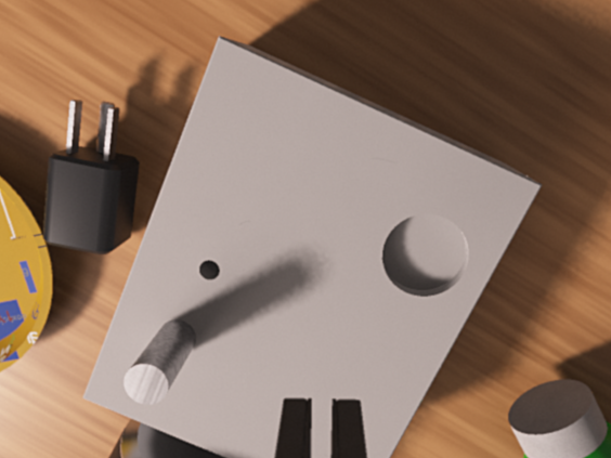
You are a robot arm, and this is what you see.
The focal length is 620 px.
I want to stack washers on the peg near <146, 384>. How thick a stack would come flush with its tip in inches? 1.2
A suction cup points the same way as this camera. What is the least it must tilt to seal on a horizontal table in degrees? 14
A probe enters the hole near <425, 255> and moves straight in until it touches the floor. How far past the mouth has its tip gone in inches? 0.2
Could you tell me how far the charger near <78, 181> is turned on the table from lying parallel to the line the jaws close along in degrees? 80
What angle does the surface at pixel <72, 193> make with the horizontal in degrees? 0
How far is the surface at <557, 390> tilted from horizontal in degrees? 90
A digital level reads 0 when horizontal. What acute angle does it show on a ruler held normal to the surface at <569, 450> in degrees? 85
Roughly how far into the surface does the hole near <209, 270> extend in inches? 0.4
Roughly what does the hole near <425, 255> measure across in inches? 1.0
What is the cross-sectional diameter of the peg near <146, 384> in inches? 0.5
